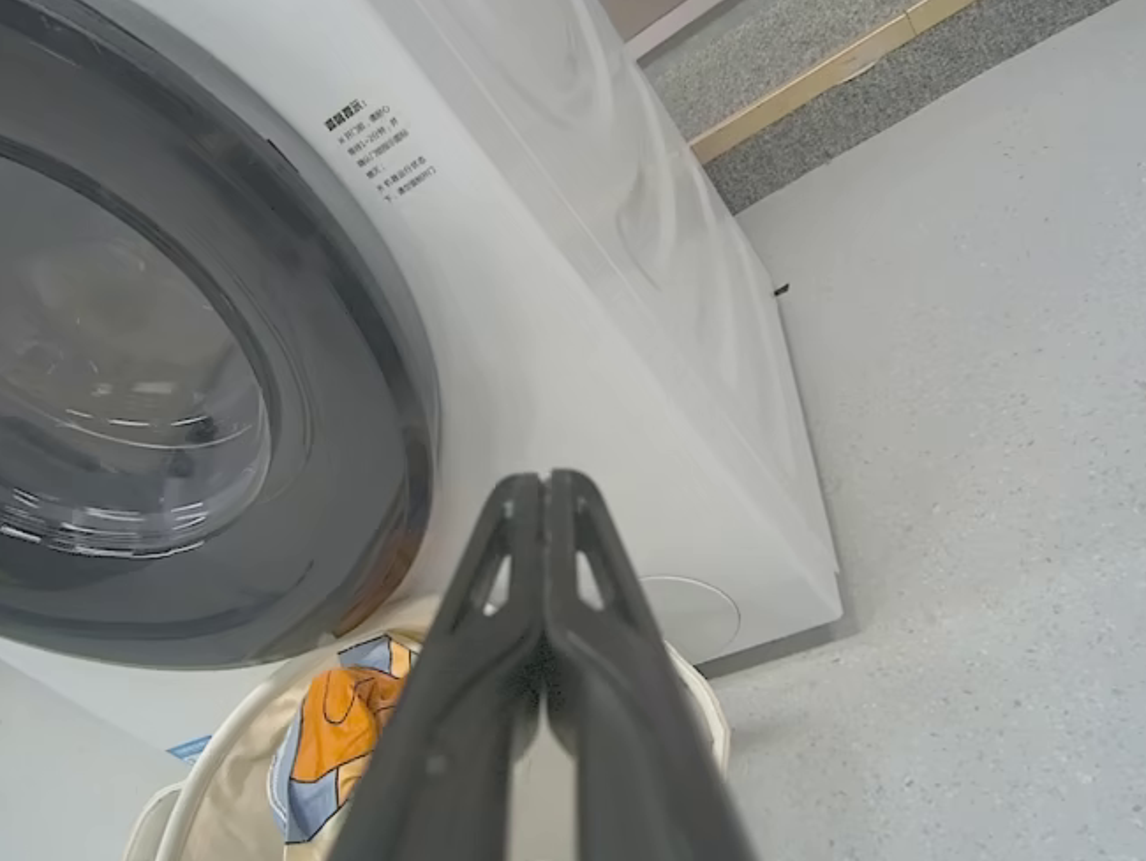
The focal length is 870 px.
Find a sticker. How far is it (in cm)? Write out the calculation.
Position in the image: (367, 129)
Endpoints: (347, 105), (415, 188)
Size in pixels = sqrt((415 - 347)^2 + (188 - 105)^2) = 107 px
True size: about 4.8 cm
Depth = focal length * true size / size in pixels = 870 * 4.8 / 107 = 39.0 cm
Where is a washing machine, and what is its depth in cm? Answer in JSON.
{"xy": [101, 209], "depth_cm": 42.2}
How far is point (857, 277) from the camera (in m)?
0.896
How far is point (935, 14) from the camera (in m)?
0.983
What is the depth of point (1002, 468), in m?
0.651
